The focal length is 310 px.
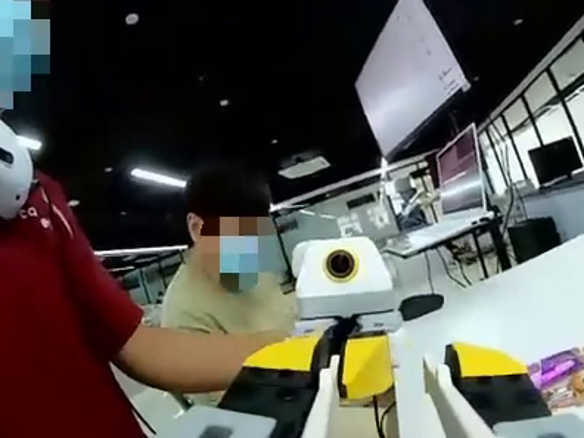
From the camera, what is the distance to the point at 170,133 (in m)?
3.265

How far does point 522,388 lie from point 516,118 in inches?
217.93

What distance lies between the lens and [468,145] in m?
0.728

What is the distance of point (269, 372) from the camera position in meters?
0.085

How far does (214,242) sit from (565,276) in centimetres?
62.9

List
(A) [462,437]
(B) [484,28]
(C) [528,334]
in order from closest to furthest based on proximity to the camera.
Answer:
(A) [462,437] < (C) [528,334] < (B) [484,28]

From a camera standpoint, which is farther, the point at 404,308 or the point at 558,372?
the point at 404,308

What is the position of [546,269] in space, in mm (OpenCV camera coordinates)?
(484, 109, 452)

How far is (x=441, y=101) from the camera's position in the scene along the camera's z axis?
67.9cm

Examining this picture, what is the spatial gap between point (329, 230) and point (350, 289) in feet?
16.321

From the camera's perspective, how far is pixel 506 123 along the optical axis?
4166mm

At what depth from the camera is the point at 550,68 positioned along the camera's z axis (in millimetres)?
2781

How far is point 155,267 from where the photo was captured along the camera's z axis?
5.228 meters

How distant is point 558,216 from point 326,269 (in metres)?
2.565

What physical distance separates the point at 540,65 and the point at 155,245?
6.673 metres

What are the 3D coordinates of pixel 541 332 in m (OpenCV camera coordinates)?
(0.290, 0.148, 0.269)

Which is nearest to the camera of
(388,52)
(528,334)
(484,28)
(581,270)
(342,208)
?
(528,334)

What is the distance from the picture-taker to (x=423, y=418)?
241mm

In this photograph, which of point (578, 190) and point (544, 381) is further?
point (578, 190)

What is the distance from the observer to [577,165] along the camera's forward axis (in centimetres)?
194.3

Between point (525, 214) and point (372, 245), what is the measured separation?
2928mm

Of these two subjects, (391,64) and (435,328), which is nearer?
(435,328)

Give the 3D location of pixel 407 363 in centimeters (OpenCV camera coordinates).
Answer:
(14.9, 20.6, 38.0)
